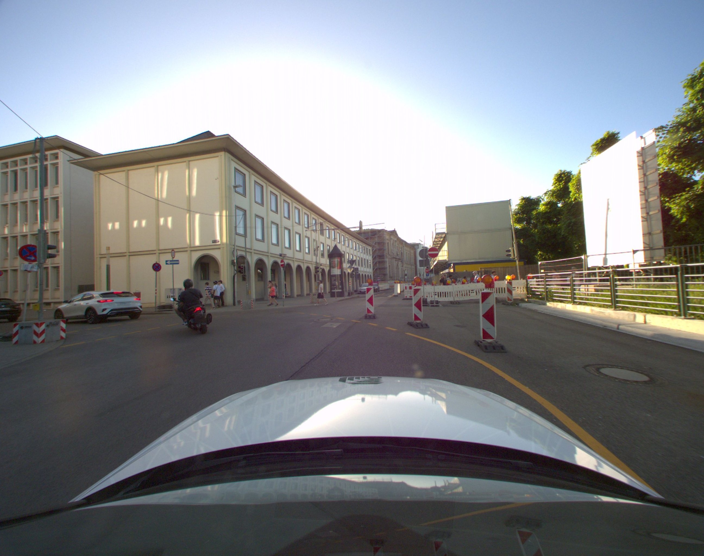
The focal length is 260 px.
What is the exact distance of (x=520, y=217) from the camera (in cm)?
3038

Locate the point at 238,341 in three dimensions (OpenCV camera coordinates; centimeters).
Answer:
(-308, 167, 686)

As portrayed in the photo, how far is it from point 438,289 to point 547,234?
14.9m

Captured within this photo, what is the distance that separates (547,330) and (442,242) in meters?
25.6

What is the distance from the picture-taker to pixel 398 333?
23.5ft

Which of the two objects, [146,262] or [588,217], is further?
[146,262]

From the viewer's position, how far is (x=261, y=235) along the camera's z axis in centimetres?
2360

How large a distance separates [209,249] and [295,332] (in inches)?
577

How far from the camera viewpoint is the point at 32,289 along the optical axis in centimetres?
2510

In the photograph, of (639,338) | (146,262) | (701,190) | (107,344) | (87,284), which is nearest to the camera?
(639,338)

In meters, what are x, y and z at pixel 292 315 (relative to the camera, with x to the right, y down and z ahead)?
(-2.80, 1.70, 11.51)

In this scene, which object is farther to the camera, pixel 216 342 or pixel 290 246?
pixel 290 246

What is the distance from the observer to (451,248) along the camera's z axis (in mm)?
26781

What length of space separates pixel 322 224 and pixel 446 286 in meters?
26.8

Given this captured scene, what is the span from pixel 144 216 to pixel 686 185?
32019 mm

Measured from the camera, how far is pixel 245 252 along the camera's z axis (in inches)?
824

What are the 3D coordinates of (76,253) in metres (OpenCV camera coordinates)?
(-26.82, -2.13, 25.22)

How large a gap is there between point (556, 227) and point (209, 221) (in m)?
29.1

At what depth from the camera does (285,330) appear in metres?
8.12

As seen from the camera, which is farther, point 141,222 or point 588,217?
point 141,222

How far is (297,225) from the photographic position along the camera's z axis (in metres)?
30.4

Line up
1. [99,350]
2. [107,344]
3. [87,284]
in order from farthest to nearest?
[87,284] > [107,344] > [99,350]

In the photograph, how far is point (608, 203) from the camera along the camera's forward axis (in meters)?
11.2
